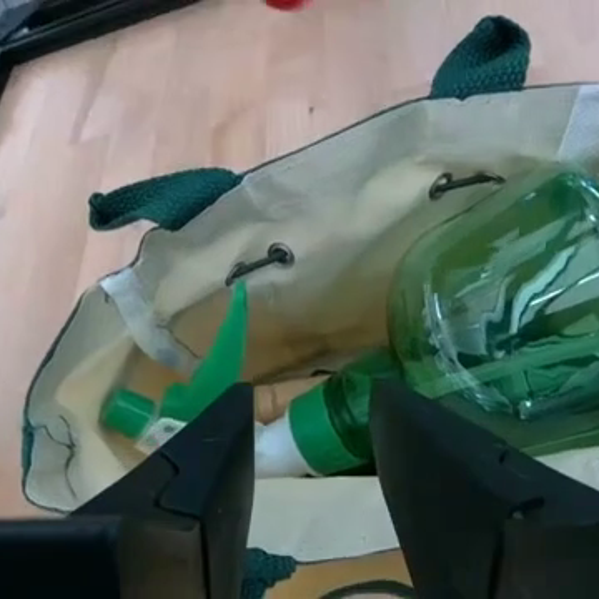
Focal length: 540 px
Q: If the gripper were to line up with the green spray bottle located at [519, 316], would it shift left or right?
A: That's right.
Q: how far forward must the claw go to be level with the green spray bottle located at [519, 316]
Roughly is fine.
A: Around 57 mm forward.
